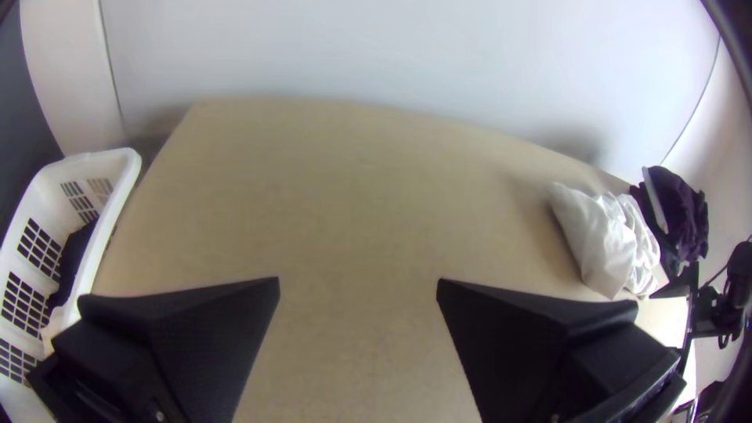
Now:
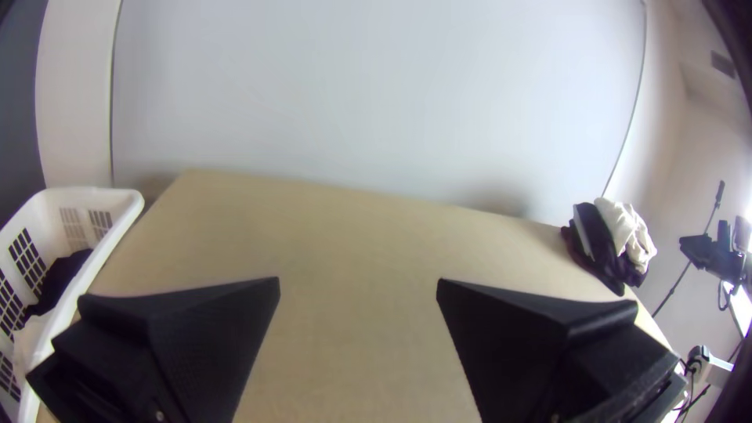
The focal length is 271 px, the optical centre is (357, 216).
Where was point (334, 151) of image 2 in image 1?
[387, 63]
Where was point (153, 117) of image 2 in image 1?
[153, 48]
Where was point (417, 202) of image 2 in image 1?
[492, 136]
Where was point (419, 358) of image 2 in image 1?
hidden
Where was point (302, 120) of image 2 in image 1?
[345, 25]
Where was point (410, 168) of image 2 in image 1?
[480, 89]
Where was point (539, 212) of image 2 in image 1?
[610, 160]
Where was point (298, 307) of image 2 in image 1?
[349, 317]
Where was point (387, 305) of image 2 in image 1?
hidden
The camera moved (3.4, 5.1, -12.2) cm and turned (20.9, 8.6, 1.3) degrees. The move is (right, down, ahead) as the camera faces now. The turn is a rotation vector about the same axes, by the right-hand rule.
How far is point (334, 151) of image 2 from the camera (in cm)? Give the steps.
Same point in image 1: (387, 63)
Lens distortion: too large to triangulate
Depth by eye ≈ 64.1 cm
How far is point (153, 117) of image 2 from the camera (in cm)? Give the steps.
Same point in image 1: (153, 48)
Lens distortion: too large to triangulate
Depth by eye ≈ 51.4 cm
